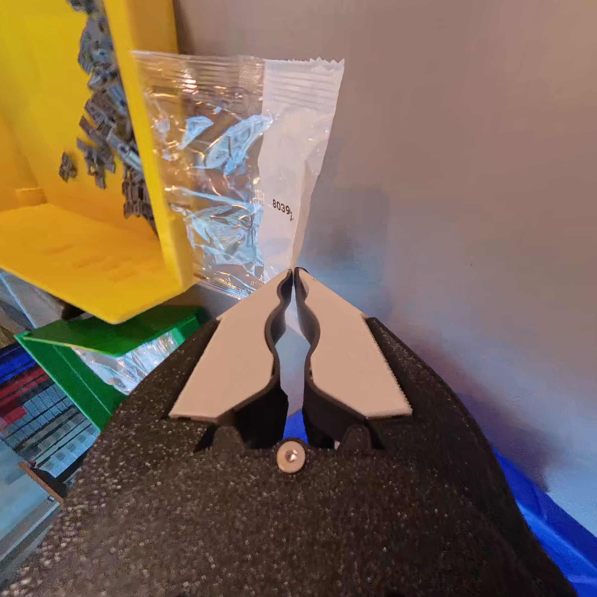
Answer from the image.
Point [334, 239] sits 190 millimetres from the camera.
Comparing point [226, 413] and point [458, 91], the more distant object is point [458, 91].
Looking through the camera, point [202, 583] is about 37 millimetres away.
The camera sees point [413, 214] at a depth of 158 millimetres.
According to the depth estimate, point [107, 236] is 272 millimetres from the camera.
